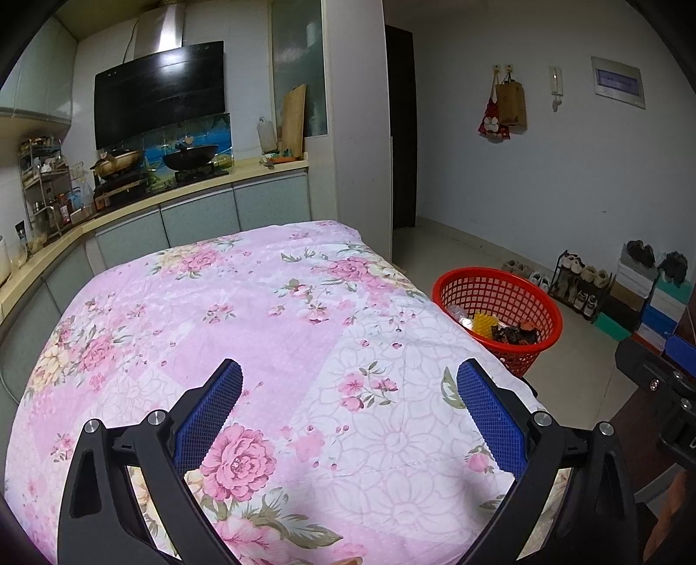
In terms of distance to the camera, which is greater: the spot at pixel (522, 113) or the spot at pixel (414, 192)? spot at pixel (414, 192)
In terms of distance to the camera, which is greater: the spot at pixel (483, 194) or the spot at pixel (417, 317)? spot at pixel (483, 194)
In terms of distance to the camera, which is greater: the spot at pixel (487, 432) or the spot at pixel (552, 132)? spot at pixel (552, 132)
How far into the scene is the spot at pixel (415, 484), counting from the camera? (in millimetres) 143
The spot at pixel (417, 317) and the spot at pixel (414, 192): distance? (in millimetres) 2457
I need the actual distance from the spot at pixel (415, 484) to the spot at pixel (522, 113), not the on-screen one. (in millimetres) 2085
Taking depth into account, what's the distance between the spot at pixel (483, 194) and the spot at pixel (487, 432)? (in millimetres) 2263
